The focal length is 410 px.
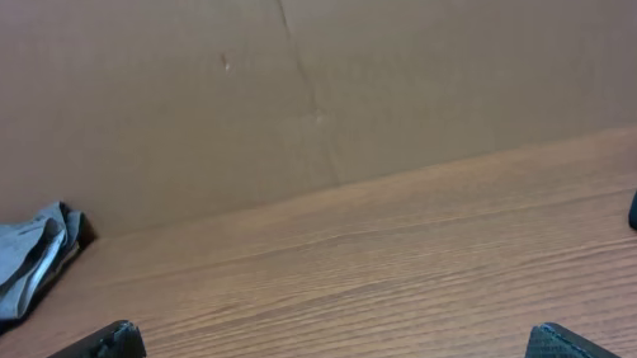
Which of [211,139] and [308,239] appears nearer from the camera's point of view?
[308,239]

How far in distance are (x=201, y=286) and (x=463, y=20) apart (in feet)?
1.547

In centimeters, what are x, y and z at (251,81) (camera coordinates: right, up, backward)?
(-9.5, 13.9, -60.1)

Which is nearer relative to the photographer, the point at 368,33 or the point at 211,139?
the point at 368,33

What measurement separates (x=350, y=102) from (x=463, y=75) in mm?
159

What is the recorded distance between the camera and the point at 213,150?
0.655 metres

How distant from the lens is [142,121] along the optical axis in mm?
647

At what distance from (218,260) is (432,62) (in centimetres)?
39.1

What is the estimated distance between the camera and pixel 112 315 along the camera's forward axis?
510mm

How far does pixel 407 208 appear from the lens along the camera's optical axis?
0.524 m

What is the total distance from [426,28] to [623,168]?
0.289m

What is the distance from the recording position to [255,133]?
0.636 m

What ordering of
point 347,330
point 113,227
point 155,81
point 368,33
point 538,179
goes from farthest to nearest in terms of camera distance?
point 113,227
point 155,81
point 368,33
point 538,179
point 347,330

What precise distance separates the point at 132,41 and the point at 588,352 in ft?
2.124

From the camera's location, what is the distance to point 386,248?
45.8 centimetres

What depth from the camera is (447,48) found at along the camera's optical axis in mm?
545

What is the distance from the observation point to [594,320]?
28.8 cm

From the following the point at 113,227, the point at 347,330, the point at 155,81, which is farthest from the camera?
the point at 113,227

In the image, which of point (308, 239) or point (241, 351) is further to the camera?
point (308, 239)

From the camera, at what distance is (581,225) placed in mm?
387

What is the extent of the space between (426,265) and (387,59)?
295 mm

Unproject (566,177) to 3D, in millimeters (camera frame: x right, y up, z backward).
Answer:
(294, 2, -474)

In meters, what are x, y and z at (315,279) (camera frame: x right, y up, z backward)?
(-0.003, -0.110, -0.444)
